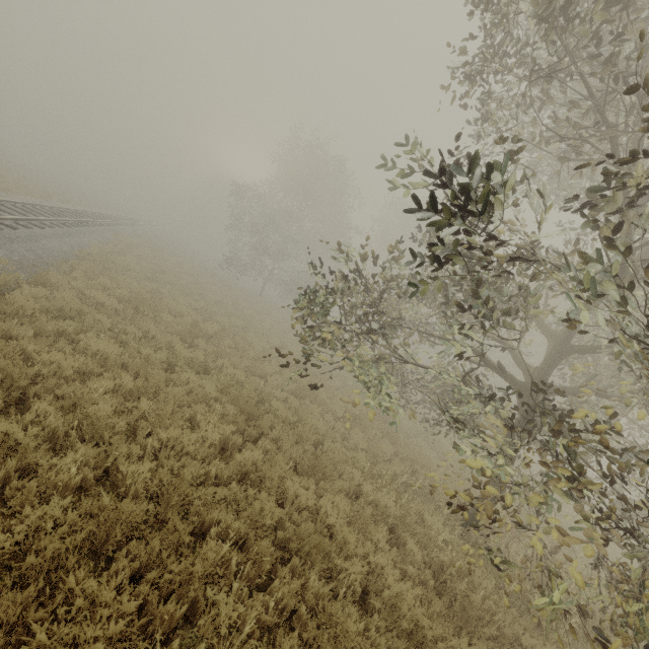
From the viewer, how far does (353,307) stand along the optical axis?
8.49 meters

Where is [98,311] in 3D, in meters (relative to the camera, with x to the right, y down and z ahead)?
(-6.35, -0.36, 9.13)

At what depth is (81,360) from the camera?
6.78 m

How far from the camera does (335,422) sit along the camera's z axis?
439 inches

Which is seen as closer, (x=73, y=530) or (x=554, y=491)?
(x=73, y=530)

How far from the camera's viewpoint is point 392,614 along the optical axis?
4727mm

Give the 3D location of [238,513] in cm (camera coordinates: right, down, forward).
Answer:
(-129, 285, 489)

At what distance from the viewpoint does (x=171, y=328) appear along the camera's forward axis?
11461 millimetres

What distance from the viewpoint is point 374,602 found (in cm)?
462

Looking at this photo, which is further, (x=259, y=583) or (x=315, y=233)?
(x=315, y=233)

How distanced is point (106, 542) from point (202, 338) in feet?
27.1

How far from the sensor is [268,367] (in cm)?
1232

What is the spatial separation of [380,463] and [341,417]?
2281 millimetres

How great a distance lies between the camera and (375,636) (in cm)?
423

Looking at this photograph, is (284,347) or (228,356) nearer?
(228,356)

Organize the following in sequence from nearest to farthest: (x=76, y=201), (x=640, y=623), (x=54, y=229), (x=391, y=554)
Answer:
1. (x=640, y=623)
2. (x=391, y=554)
3. (x=54, y=229)
4. (x=76, y=201)

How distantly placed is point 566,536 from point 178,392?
7.15 metres

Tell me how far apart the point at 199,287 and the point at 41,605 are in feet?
64.8

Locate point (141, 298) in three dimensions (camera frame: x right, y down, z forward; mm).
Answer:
(-7262, -1026, 12875)

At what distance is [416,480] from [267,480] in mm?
5407

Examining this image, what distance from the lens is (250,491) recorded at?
519 centimetres

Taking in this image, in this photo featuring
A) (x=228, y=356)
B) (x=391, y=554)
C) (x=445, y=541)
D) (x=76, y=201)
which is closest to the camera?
(x=391, y=554)

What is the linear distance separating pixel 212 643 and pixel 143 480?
6.87ft
